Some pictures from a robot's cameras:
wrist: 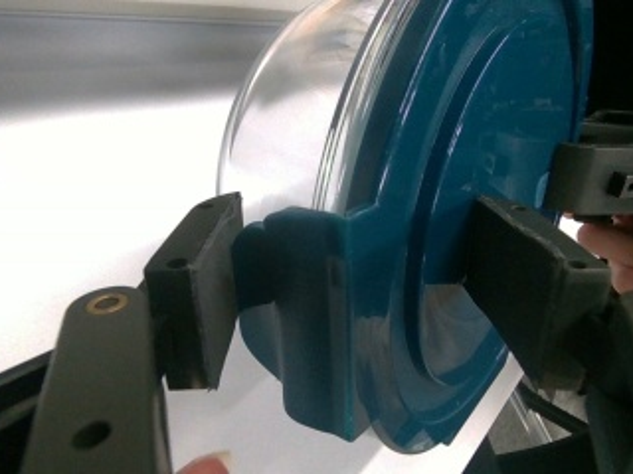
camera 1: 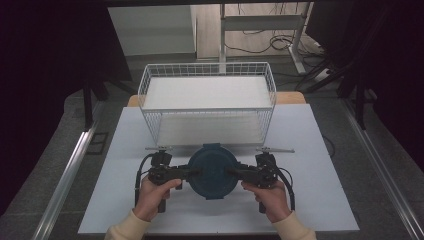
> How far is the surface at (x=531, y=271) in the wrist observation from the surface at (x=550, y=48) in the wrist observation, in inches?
3.4in
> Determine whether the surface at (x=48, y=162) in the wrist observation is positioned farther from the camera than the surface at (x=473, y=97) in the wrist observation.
yes
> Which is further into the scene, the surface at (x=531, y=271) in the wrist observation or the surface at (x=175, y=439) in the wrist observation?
the surface at (x=175, y=439) in the wrist observation
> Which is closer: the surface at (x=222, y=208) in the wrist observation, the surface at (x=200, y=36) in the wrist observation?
the surface at (x=222, y=208) in the wrist observation
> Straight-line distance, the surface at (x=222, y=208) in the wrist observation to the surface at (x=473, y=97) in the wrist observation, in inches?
2.5in
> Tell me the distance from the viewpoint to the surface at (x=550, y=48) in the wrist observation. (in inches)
5.2in
